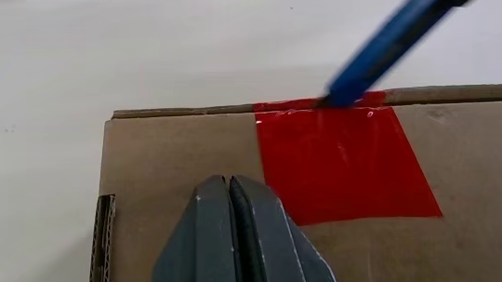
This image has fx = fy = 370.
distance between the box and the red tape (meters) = 0.058
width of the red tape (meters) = 0.047
